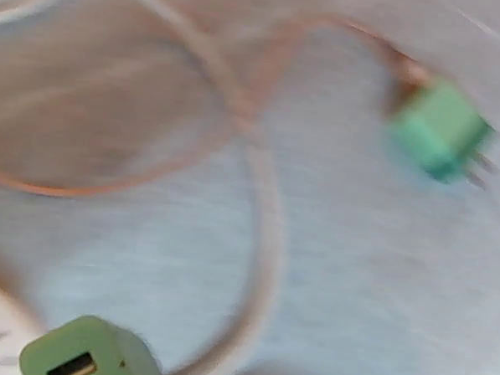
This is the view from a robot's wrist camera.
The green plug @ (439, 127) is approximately 0.048 meters in width.
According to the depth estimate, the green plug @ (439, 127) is 0.291 meters from the camera.
